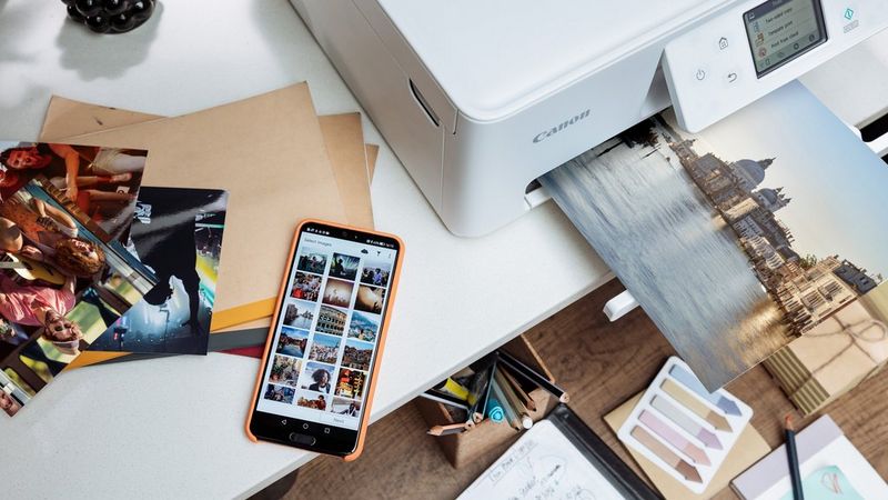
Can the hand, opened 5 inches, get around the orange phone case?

Yes.

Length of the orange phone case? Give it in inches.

5.8 inches.

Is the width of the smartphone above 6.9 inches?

No.

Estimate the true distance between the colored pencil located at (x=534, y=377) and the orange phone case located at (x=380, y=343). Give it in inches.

8.0 inches.

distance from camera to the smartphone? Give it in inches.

27.7 inches.

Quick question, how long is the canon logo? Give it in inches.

1.5 inches.

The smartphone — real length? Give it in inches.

5.7 inches.

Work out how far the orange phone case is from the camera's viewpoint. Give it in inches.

27.5 inches.

